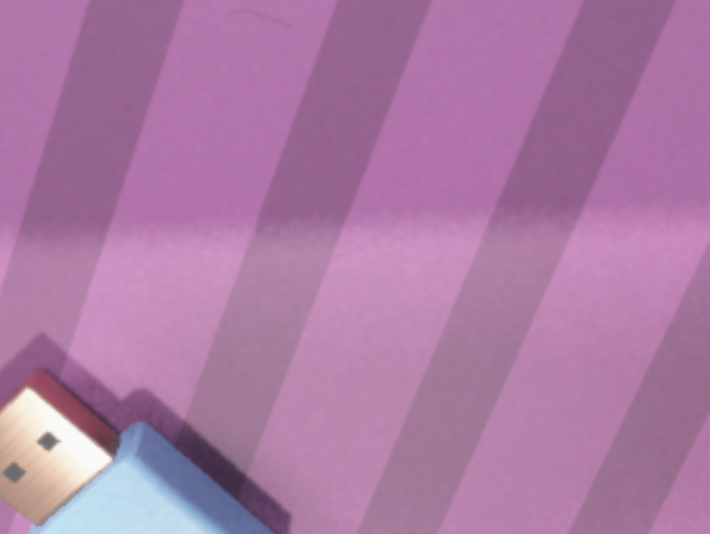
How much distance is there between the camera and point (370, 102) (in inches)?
5.08

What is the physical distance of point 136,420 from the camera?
0.143 metres

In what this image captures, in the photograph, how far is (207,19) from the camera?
4.95 inches

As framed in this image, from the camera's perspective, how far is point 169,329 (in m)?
0.138

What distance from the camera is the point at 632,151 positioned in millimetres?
131

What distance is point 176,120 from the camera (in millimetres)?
130

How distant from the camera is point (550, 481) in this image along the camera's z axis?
0.477 ft

